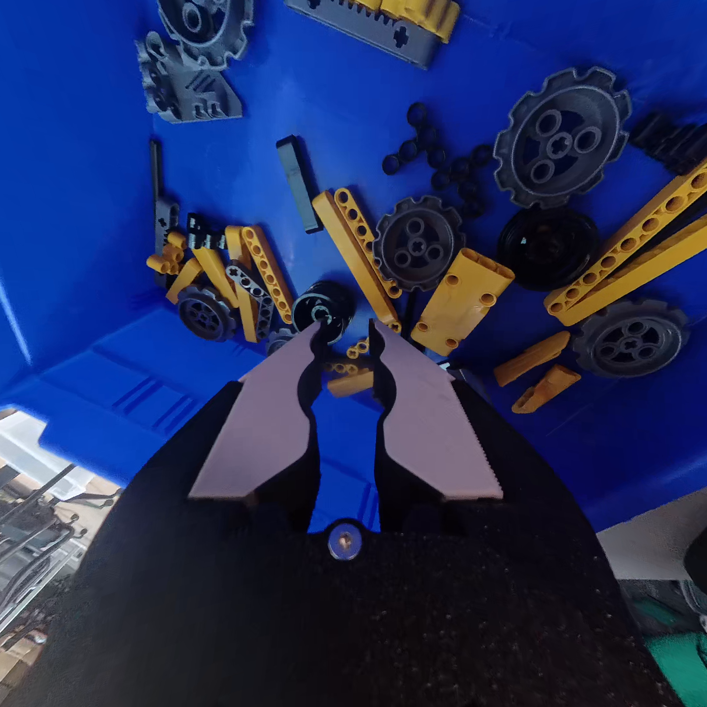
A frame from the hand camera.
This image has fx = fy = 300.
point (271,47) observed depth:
11.4 cm
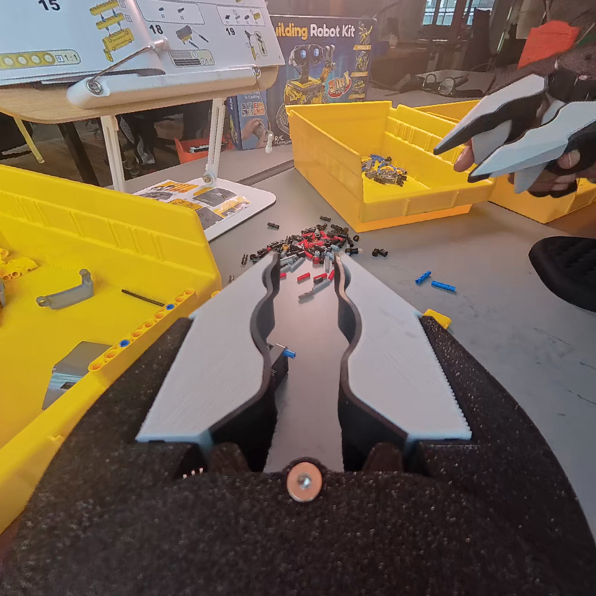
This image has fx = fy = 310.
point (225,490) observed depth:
5.3 cm
